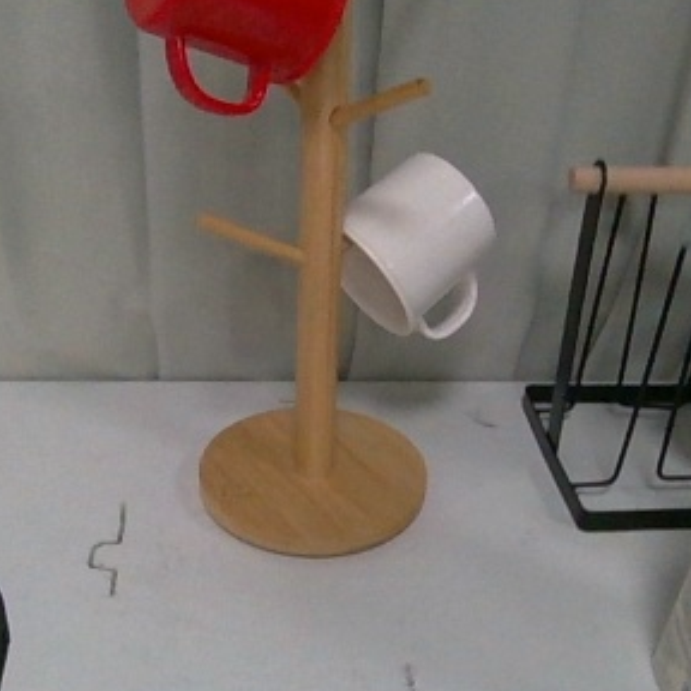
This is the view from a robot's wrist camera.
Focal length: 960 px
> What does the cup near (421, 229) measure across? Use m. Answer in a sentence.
Measured across, the cup near (421, 229) comes to 0.085 m.
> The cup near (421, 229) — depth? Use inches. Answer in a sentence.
Seen from the camera, the cup near (421, 229) lies at a depth of 18.3 in.
